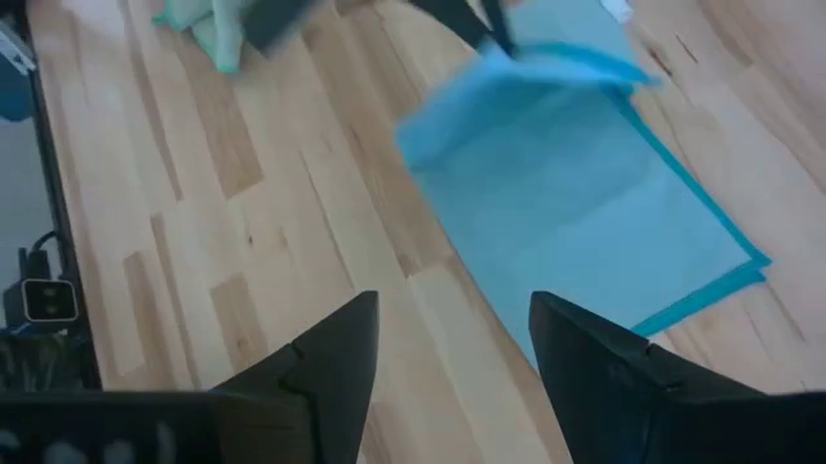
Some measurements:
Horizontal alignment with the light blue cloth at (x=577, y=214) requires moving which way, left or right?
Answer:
right
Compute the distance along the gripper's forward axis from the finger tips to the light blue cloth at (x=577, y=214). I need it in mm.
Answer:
209 millimeters
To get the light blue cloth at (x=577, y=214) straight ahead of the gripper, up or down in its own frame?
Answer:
down
